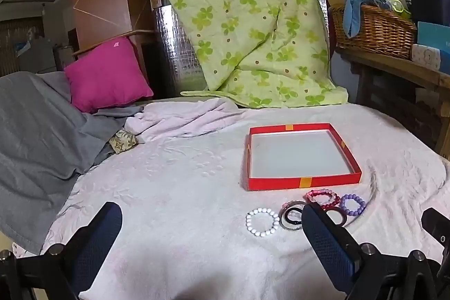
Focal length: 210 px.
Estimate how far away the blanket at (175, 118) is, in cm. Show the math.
True size ~ 48.9 cm
Endpoints: (125, 125), (242, 111)
Size in pixels = sqrt((242 - 125)**2 + (125 - 111)**2) = 118 px
Depth = focal length * true size / size in pixels = 210 * 48.9 / 118 = 87.0 cm
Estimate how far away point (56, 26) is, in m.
3.282
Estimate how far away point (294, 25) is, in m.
0.979
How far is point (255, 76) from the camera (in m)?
1.052
